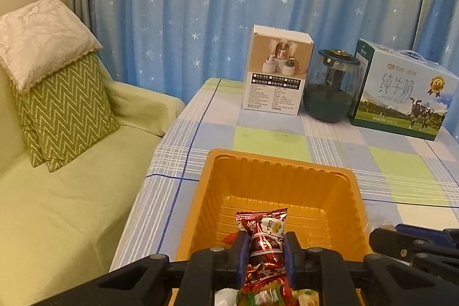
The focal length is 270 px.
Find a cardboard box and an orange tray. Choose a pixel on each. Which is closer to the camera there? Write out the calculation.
Cardboard box: at (279, 54), depth ≈ 55.1 cm
Orange tray: at (326, 214), depth ≈ 40.6 cm
Depths: 40.6 < 55.1
Closer: orange tray
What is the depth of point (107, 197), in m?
0.767
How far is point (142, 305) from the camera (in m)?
0.060
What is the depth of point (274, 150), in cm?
51.5
